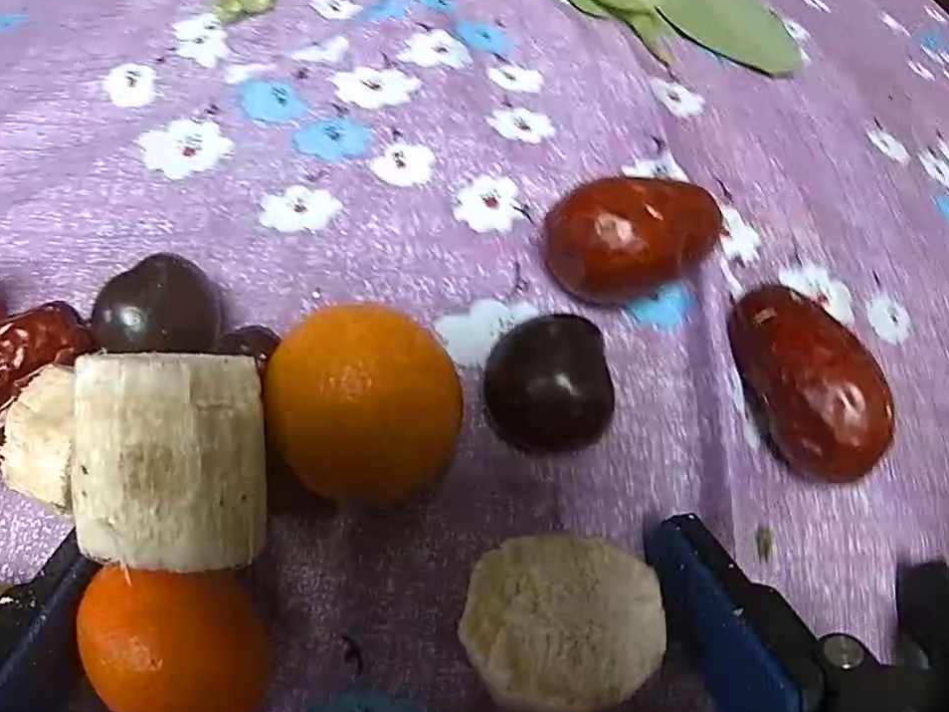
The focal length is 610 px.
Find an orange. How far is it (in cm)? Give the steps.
Pixel: (358, 386)
Edge pixels: (363, 305), (363, 501)
Apparent size = 501 - 305 = 196 px
Physical size ≈ 3.3 cm
Depth = focal length * physical size / apparent size = 610 * 3.3 / 196 = 10.3 cm
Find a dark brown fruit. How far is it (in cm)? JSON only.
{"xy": [823, 395], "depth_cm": 10.4}
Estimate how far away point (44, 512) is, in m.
0.11
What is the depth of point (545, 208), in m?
0.16
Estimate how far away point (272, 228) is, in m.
0.15
